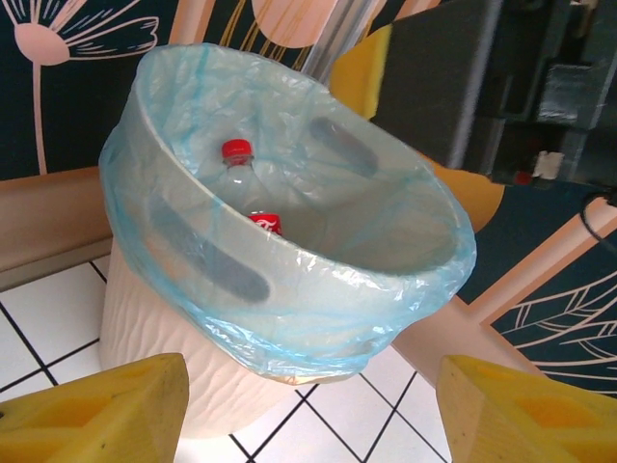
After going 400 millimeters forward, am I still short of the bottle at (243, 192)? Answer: No.
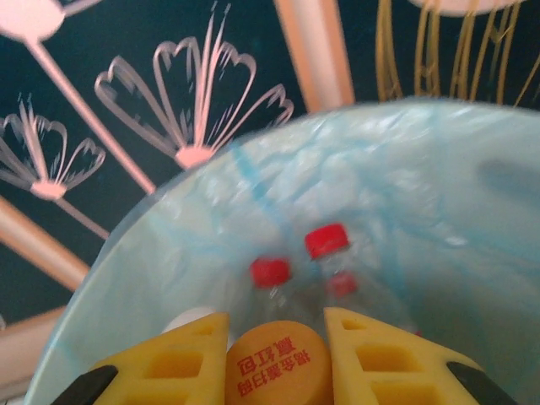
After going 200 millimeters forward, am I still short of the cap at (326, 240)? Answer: No.
